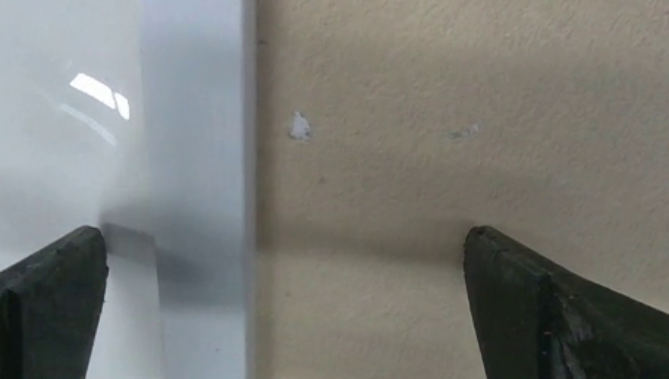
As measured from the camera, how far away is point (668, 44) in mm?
132

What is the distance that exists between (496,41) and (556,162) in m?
0.03

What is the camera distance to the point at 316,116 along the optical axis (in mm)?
142

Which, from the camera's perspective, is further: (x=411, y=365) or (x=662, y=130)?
(x=411, y=365)

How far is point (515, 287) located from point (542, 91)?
0.143 ft

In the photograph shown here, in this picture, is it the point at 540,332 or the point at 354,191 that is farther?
the point at 354,191

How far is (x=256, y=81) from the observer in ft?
0.46

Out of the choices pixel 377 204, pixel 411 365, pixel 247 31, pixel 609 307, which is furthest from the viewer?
pixel 411 365

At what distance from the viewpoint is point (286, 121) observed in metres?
0.14

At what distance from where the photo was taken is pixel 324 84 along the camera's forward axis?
5.45 inches

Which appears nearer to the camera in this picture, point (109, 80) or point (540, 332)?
point (540, 332)

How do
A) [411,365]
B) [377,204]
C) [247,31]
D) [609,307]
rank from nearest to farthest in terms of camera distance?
[609,307]
[247,31]
[377,204]
[411,365]

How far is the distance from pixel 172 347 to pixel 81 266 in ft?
0.15

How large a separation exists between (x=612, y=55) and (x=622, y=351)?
7.3cm

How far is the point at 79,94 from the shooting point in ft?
0.46

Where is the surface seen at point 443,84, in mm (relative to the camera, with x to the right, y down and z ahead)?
(23, -22, 137)

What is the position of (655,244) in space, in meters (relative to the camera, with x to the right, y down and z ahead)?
(0.074, 0.013, 0.153)

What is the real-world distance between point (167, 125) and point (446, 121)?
2.41 inches

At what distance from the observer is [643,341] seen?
8.4 cm

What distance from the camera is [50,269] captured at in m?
0.11

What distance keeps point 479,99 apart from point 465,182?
0.02 meters

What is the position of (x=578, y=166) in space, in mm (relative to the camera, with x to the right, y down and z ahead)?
(54, -5, 145)

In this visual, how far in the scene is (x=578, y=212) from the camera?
0.15 metres
